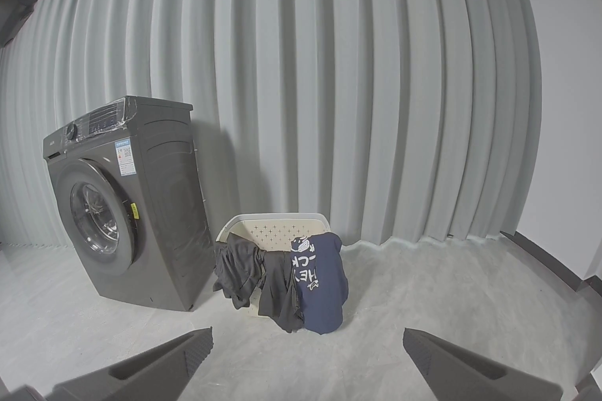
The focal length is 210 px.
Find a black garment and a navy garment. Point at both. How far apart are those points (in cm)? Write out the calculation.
Black garment: at (279, 296), depth ≈ 63.5 cm
Navy garment: at (316, 260), depth ≈ 59.8 cm
Gap across the image ≈ 16.7 cm
Depth gap = 63.5 - 59.8 = 3.7 cm
Distance = √(gap across the image² + depth gap²) = √(16.7² + 3.7²) = 17.1 cm
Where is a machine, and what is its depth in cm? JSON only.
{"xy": [121, 165], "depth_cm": 49.3}
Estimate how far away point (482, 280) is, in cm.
88.1
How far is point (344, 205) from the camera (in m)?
1.138
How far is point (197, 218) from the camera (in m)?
0.889
